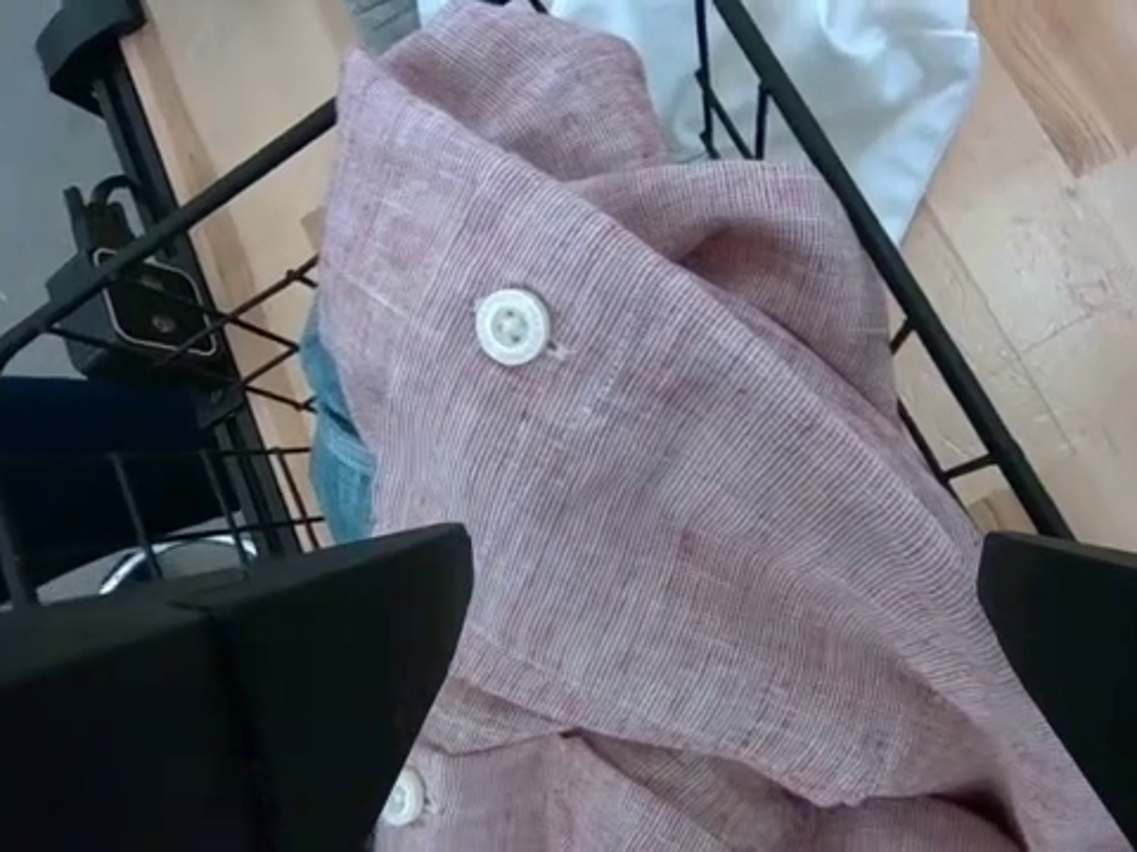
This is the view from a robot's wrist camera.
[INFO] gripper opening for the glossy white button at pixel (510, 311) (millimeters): 13
